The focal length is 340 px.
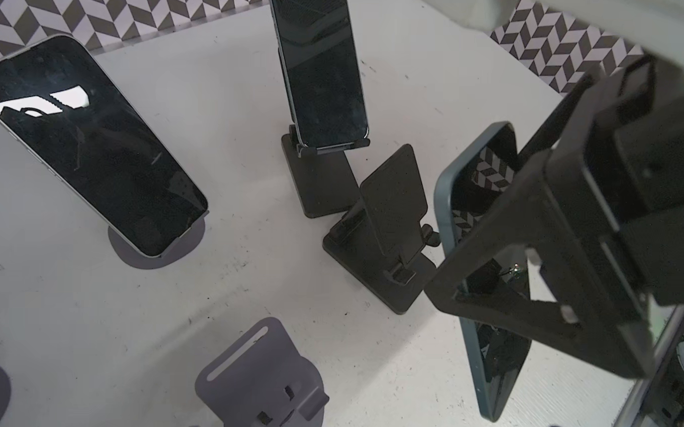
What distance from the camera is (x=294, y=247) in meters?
0.364

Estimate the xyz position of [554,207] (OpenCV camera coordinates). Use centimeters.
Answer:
(5.6, -0.1, 8.6)

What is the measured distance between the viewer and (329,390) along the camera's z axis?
29.3 cm

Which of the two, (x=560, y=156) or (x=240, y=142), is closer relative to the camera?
(x=560, y=156)

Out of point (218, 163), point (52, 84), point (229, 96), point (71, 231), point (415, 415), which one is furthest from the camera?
point (229, 96)

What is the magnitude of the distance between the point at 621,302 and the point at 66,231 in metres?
0.430

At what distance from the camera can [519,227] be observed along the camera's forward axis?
9.8 centimetres

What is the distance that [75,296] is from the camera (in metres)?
0.312

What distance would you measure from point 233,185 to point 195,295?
0.413 feet

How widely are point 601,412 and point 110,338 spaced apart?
1.536 ft

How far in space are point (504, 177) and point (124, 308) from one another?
32.9 cm

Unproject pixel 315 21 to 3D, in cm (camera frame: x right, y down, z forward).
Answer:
(-2.2, -16.9, 33.9)

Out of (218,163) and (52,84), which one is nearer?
(52,84)

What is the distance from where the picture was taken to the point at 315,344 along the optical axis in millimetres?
313

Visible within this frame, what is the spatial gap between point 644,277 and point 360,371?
261 mm

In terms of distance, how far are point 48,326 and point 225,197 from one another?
18.6cm

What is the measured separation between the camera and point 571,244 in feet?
0.284

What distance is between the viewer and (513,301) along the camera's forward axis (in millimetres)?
124

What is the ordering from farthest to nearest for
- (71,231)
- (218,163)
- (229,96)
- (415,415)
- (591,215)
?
(229,96), (218,163), (71,231), (415,415), (591,215)

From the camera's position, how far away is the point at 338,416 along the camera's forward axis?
28.3 centimetres

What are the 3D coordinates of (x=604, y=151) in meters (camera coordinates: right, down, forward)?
(0.067, -0.015, 0.084)

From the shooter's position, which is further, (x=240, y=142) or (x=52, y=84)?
(x=240, y=142)

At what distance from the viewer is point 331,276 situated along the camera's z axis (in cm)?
35.2
